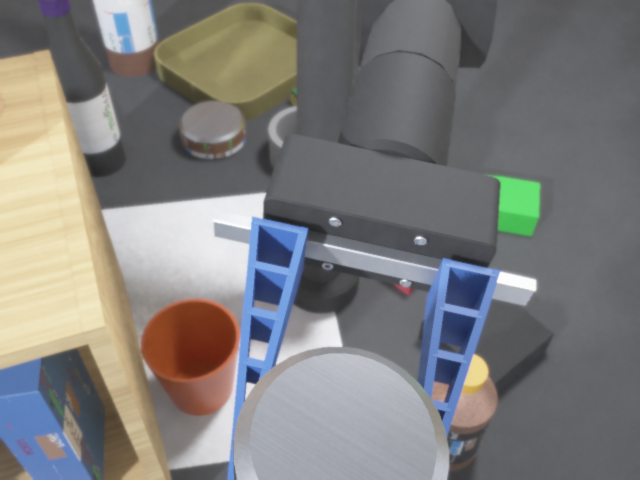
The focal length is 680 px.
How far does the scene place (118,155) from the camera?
2.813ft

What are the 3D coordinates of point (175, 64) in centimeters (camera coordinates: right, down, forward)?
(-21.5, -26.1, 101.8)

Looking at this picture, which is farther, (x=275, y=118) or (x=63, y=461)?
(x=275, y=118)

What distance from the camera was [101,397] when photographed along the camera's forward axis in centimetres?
64.5

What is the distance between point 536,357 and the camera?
2.263 feet

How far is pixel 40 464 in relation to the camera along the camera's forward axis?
0.518m

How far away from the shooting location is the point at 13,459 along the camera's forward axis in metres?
0.604

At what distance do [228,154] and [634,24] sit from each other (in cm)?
71.3

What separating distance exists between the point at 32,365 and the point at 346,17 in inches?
13.57

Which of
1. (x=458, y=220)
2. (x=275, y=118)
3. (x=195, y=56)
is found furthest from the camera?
(x=195, y=56)

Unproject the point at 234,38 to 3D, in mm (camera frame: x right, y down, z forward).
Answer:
(-133, -314, 1066)

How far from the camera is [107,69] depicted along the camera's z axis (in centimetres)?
101.3

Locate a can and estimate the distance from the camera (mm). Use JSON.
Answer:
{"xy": [212, 130], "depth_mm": 870}

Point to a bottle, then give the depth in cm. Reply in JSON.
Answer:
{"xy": [83, 91], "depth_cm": 76.6}

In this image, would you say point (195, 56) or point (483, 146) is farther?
point (195, 56)

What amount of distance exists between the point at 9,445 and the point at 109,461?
0.429 feet

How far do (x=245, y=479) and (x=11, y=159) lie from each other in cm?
37.0

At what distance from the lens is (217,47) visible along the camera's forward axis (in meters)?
1.049

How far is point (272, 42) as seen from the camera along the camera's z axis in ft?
3.479
